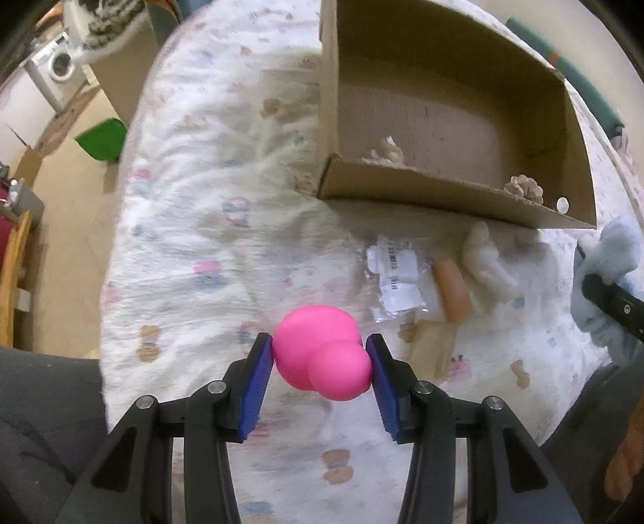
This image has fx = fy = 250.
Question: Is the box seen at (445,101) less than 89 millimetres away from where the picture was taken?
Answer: No

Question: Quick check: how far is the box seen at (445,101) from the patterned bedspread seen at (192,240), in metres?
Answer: About 0.292 metres

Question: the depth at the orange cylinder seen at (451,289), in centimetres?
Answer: About 17.9 centimetres

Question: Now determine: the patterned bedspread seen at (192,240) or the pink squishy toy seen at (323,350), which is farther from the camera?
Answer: The patterned bedspread

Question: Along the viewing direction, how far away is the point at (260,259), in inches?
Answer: About 6.7 inches

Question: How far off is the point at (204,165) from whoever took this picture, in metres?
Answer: About 0.196 metres

